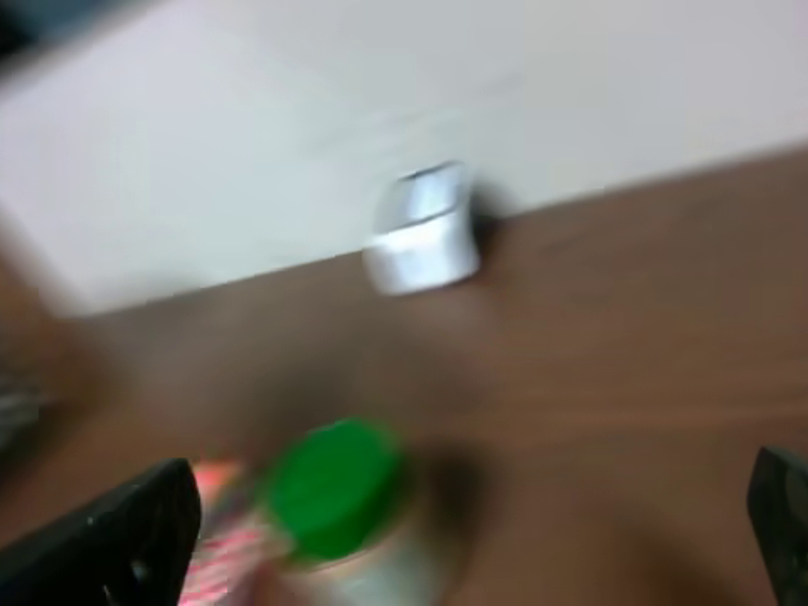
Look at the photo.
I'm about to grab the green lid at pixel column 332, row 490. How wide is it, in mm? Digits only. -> 60
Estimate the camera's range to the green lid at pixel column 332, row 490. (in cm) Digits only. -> 24
